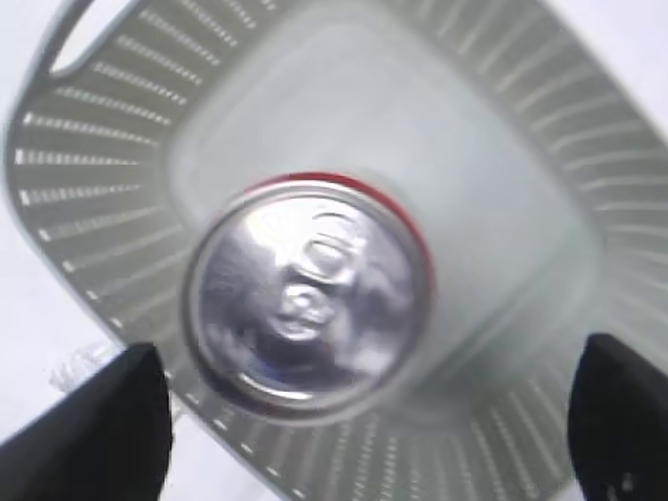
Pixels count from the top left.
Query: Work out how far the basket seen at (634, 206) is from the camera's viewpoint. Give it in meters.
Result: 0.233 meters
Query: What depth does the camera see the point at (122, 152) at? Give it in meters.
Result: 0.261 meters
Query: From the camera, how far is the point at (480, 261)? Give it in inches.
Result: 11.0 inches
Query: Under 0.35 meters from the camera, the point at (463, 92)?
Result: yep
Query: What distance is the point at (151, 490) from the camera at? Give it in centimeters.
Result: 11.4 centimeters
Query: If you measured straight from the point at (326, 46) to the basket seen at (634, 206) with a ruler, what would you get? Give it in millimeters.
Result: 131 millimeters
